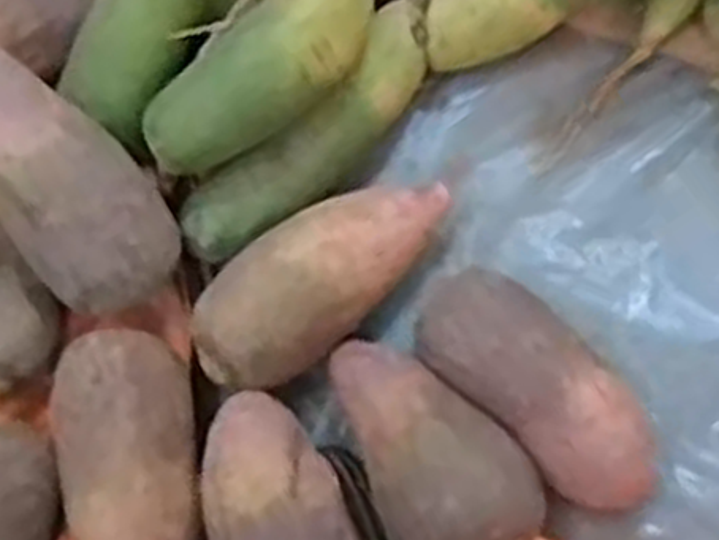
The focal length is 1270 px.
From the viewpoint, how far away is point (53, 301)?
2.226 feet

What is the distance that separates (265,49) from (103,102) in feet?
0.332

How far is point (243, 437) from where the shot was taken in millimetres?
635

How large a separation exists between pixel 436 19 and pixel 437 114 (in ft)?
0.187

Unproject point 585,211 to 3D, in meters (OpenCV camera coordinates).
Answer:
(0.129, -0.034, 0.727)

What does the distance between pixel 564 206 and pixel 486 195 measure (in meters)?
0.045

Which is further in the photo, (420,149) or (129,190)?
(420,149)

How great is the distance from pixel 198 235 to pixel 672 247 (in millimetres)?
268

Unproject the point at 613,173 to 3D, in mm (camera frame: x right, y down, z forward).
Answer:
(148, -56, 735)

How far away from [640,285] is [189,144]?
0.868 ft

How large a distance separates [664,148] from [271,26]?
24.7 cm

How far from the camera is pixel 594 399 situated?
63.7 centimetres

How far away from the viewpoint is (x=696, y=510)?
2.202 ft

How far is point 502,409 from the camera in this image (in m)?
0.659

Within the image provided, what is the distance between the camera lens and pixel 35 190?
634 millimetres

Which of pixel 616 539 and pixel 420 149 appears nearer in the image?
pixel 616 539

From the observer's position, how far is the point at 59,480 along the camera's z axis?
0.642 meters

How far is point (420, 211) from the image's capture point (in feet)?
2.287

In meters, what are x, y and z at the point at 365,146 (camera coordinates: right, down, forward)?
(0.003, -0.071, 0.726)

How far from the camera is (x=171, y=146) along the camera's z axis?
2.163 ft
